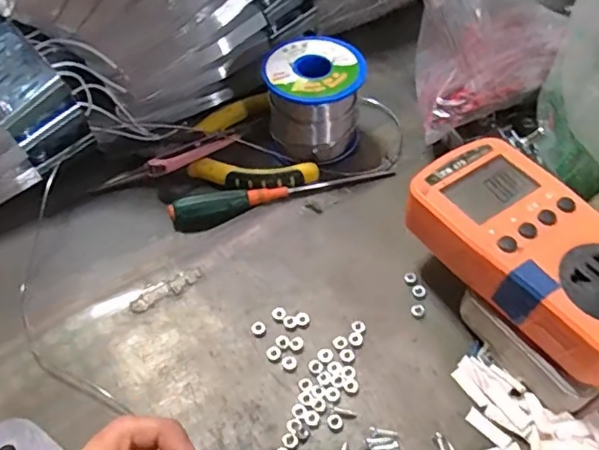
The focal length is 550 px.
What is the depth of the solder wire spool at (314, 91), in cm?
37.0
